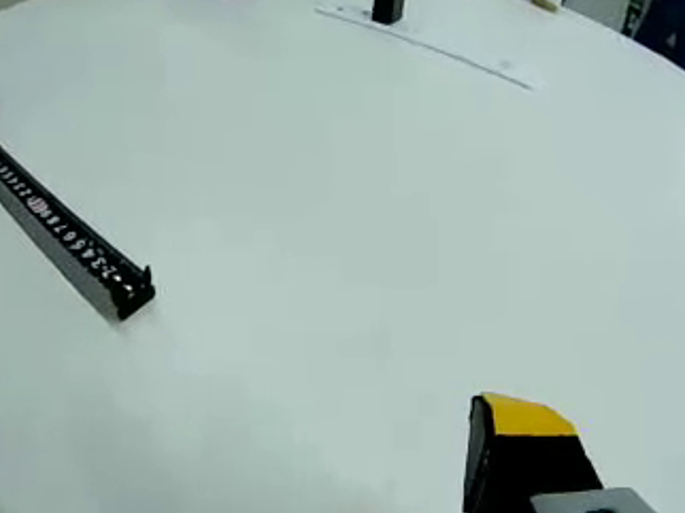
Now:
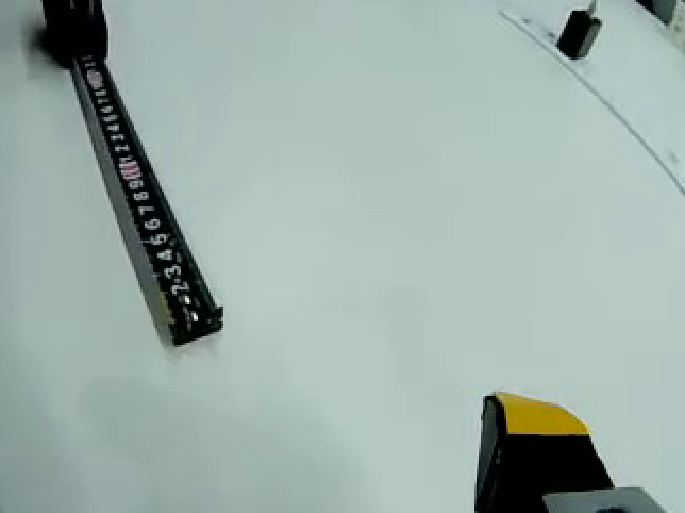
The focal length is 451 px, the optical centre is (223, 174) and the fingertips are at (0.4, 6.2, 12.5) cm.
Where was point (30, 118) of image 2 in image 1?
out of view
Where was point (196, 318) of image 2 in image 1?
[131, 288]
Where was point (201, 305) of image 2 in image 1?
[131, 276]
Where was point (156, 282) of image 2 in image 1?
[88, 274]
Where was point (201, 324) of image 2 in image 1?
[136, 292]
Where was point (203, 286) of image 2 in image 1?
[128, 262]
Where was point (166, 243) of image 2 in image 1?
[86, 245]
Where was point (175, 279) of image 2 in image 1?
[103, 267]
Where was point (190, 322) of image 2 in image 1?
[127, 293]
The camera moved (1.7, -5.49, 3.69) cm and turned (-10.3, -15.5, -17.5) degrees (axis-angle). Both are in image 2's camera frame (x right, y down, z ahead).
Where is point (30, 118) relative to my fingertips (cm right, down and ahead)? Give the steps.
In image 1: out of view, so can't triangulate
Depth ~ 29.5 cm
Right of the camera ~ -13.5 cm
Down from the camera ~ -4.0 cm
From the fingertips = (right, down, depth) - fingertips = (-13.5, -4.0, 29.5) - (0.4, 6.2, 12.5) = (-13.9, -10.2, 17.0) cm
Would closing now pinch that exact spot? no
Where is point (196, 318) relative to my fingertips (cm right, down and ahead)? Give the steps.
In image 1: (131, 288)
Lens distortion: small
Without the rotation = (131, 288) rotated by (10.3, 15.5, 17.5) degrees = (237, 191)
Parallax in y = 191 - 318 = -127 px
Pixels from centre = 191 - 174 = 17 px
Depth = (focal length * move down - pixels from centre * move ahead) / parallax = (451 * (-5.49) - 17 * 3.69) / (-127) = (-2475.99 - 62.73) / (-127) = -2538.72 / (-127) = 20.0 cm
Right of the camera ~ -1.2 cm
Down from the camera ~ 6.6 cm
From the fingertips = (right, down, depth) - fingertips = (-1.2, 6.6, 20.0) - (0.4, 6.2, 12.5) = (-1.6, 0.4, 7.5) cm
Would closing now pinch that exact spot? no
